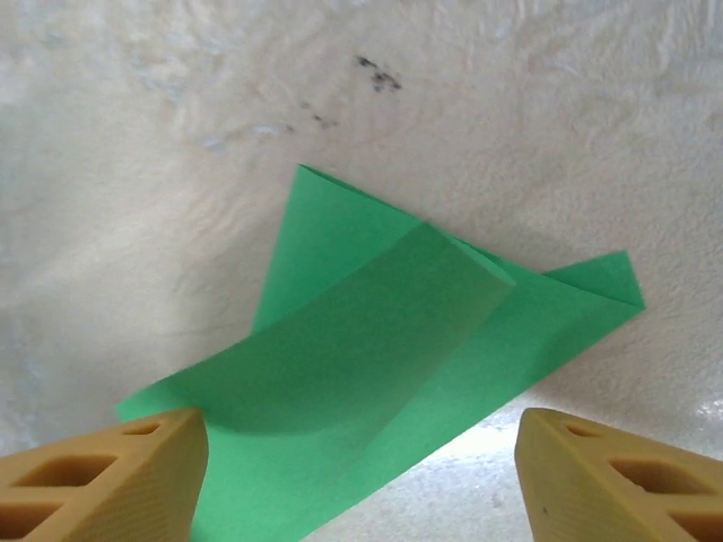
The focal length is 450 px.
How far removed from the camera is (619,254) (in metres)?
0.09

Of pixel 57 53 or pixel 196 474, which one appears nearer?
pixel 196 474

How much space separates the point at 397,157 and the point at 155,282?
0.09m

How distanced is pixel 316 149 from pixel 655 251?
0.08m

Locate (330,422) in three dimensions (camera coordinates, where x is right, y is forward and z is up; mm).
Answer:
(-7, 116, -40)

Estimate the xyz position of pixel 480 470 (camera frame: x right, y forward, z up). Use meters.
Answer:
(0.031, 0.113, -0.051)

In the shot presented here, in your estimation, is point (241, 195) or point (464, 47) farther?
point (241, 195)

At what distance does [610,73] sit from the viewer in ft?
0.27

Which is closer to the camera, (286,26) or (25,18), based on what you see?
(286,26)

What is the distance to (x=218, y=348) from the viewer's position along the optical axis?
0.453 feet

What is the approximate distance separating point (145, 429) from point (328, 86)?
82mm

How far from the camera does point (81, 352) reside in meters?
0.17

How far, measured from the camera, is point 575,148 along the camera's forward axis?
87mm

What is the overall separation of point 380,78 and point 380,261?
0.04 metres

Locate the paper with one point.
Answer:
(373,328)

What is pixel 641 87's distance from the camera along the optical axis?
8.1cm

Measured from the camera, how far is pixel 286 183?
11.4cm

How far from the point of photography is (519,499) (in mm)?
111
